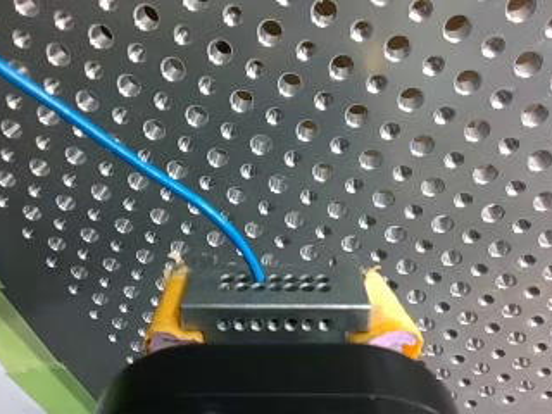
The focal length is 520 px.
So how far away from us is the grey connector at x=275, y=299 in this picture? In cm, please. 10.7 centimeters
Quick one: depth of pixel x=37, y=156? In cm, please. 22.9 centimeters
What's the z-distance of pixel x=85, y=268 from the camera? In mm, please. 267 millimeters
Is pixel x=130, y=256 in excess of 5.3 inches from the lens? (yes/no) Yes
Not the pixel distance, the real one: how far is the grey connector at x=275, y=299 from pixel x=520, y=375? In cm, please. 22.5 centimeters
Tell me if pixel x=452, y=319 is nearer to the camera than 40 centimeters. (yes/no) Yes
